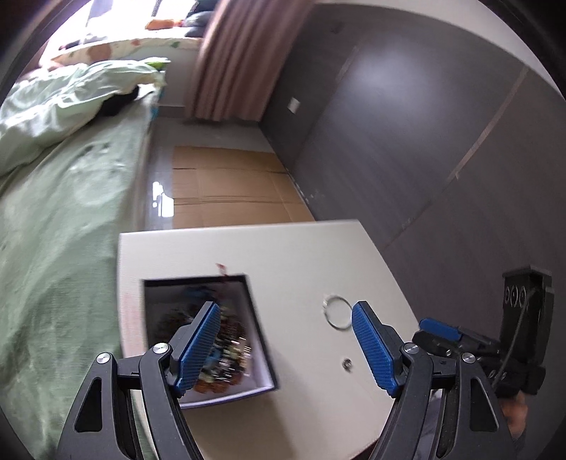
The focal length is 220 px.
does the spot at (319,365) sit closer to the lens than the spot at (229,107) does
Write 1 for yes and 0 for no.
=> 1
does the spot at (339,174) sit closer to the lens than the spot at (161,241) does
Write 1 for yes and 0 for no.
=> 0
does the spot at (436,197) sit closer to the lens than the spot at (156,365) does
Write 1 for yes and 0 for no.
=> 0
